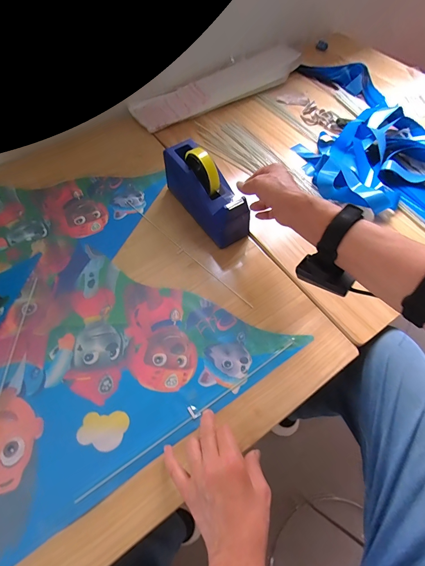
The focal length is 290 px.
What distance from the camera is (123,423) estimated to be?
410 millimetres

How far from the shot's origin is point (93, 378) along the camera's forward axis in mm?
440

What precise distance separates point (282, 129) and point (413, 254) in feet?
1.90

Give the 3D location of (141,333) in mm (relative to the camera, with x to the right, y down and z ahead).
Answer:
(-115, 83, 474)

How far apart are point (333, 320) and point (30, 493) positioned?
1.607ft

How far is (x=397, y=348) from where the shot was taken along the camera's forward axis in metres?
0.44

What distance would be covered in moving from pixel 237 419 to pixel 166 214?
402 mm

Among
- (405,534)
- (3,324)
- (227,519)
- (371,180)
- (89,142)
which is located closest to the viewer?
(227,519)

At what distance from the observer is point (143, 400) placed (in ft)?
1.39

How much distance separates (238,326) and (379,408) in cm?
24.1

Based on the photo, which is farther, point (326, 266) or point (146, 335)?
point (146, 335)

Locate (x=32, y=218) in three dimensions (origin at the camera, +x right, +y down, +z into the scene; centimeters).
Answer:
(-36.5, -13.0, 59.1)

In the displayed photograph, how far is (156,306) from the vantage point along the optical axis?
49.4 centimetres

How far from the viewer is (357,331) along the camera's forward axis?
0.47m

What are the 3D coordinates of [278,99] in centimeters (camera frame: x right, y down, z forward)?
(17.7, -49.6, 78.4)

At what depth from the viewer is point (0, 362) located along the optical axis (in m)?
0.45

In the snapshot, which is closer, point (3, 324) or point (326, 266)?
point (326, 266)

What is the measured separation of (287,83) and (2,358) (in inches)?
37.08

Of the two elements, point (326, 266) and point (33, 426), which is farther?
point (33, 426)

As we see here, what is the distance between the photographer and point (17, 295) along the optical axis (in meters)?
0.51

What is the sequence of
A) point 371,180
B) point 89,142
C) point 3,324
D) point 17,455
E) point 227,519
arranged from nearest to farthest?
point 227,519 → point 17,455 → point 3,324 → point 371,180 → point 89,142

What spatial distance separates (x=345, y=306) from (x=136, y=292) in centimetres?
35.5

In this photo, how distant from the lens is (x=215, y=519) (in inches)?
11.57
